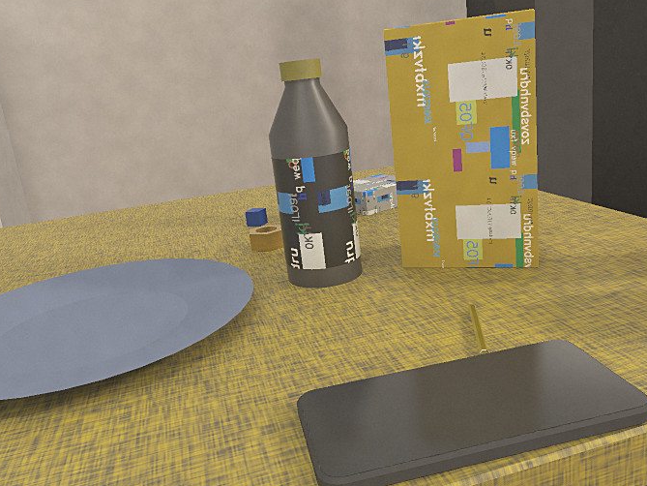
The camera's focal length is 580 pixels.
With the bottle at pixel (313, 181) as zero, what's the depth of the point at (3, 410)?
-10.0 cm.
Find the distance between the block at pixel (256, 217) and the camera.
64.2 cm.
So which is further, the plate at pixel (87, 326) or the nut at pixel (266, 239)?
The nut.
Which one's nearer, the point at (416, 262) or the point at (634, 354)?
The point at (634, 354).
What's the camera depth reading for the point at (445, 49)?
39.9 cm.
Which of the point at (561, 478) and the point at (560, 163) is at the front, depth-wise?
The point at (561, 478).
